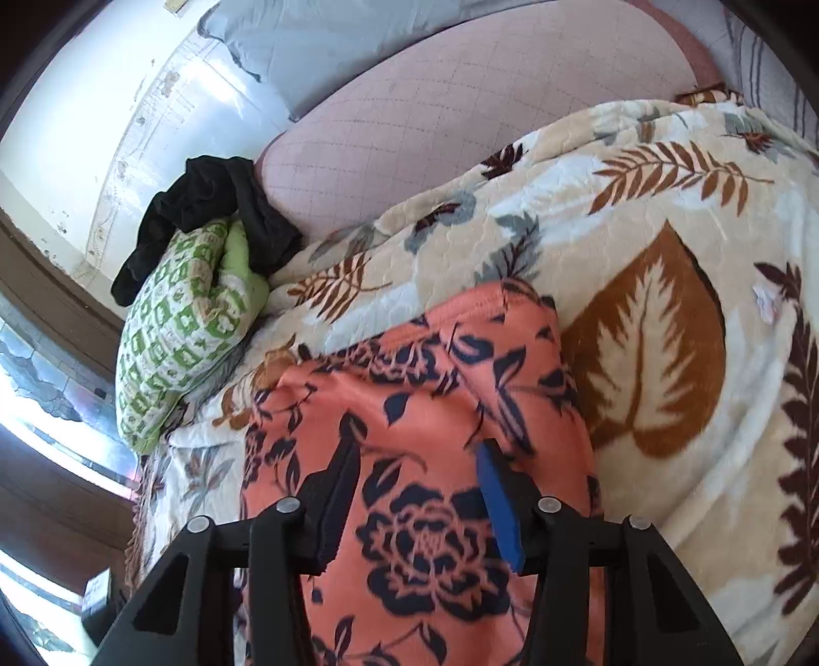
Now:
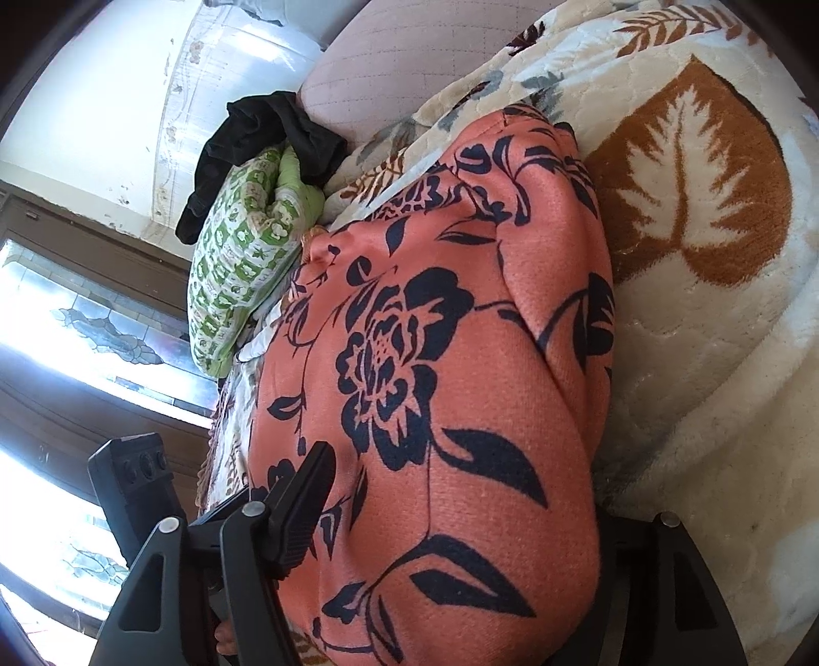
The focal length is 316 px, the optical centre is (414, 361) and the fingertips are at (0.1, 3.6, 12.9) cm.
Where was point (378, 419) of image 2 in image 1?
[445, 594]
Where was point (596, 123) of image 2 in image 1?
[571, 292]
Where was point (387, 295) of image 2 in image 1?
[423, 495]
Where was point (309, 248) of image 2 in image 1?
[280, 373]
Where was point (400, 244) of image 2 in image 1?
[401, 420]
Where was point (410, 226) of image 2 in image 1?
[415, 406]
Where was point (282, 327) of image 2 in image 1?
[262, 466]
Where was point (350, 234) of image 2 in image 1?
[334, 379]
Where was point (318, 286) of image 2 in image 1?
[293, 424]
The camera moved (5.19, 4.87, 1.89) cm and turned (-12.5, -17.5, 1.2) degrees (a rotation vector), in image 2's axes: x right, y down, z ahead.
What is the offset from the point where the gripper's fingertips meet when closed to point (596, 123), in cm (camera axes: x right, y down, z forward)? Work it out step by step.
Match in image 1: (571, 292)
Lens distortion: too large to triangulate
Depth ≈ 11.5 cm
Right of the camera ≈ 10.1 cm
Down from the camera ≈ -13.2 cm
Offset = (right, down, depth) − fingertips = (10.1, -13.2, 11.5) − (0.1, 3.6, 12.9) = (10.0, -16.8, -1.4) cm
Between the fingers? no
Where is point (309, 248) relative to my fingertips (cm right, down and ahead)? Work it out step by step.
Match in image 1: (280, 373)
Lens distortion: small
Without the rotation = (280, 373) rotated by (12.5, 17.5, -1.2) degrees = (382, 306)
Parallax in x = 382 − 309 = 73 px
Pixels from centre = 382 − 414 = -32 px
Depth = (focal length × move right − pixels from centre × move ahead) / parallax = (316 × 5.19 − (-32) × 1.89) / 73 = (1640.04 − (-60.48)) / 73 = 1700.52 / 73 = 23.3 cm
Right of the camera ≈ -8.5 cm
Down from the camera ≈ -9.1 cm
Offset = (right, down, depth) − fingertips = (-8.5, -9.1, 23.3) − (0.1, 3.6, 12.9) = (-8.6, -12.7, 10.4) cm
Between the fingers? no
